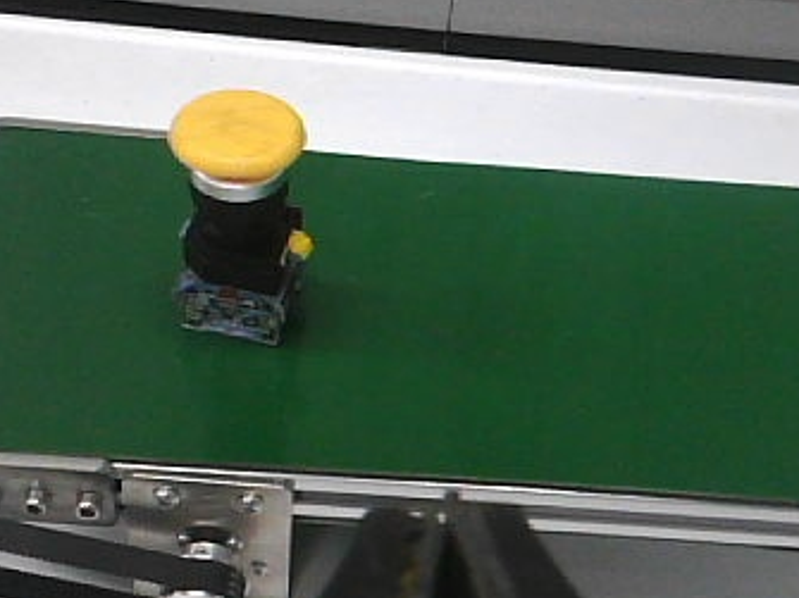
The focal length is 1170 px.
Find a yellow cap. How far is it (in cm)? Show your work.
Pixel: (234, 134)
Edge pixels: (170, 136), (304, 136)
Size in the image = 304 - 170 = 134 px
True size ~ 3.7 cm
Distance from the camera = focal length * true size / size in the image = 1170 * 3.7 / 134 = 32.3 cm
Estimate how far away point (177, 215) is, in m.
0.406
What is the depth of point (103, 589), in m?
0.345
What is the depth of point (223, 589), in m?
0.339
